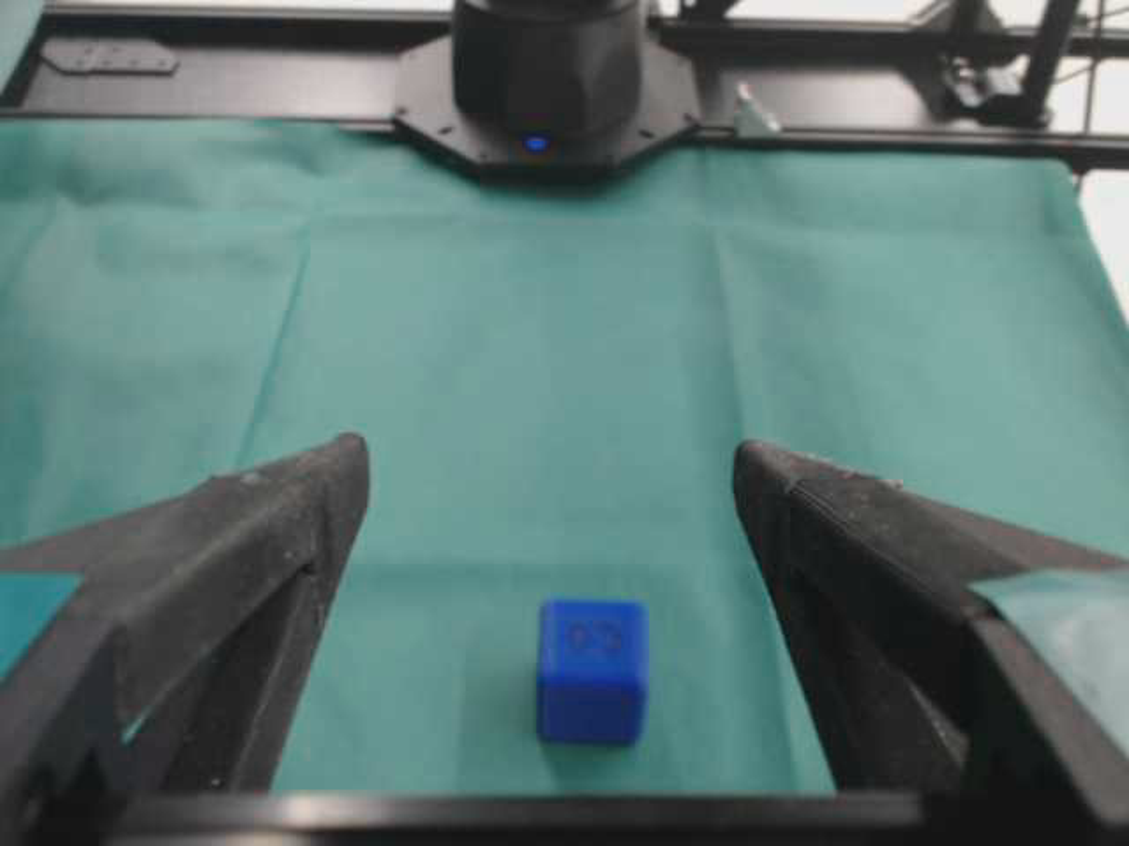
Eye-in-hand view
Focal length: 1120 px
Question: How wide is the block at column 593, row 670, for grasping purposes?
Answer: 4.0 centimeters

